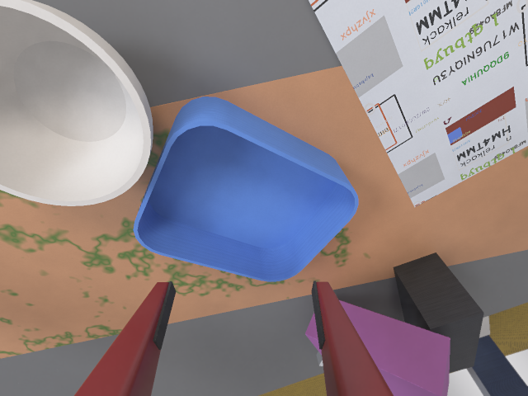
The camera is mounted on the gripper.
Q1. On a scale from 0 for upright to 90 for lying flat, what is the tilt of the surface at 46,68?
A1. 90 deg

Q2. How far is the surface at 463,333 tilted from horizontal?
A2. 0 deg

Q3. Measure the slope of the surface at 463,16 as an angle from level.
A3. 0 deg

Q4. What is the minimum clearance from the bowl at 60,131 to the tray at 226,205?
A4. 0.5 centimeters

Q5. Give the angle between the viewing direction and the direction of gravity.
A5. 39 deg

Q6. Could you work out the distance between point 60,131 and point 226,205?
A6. 10.1 centimeters

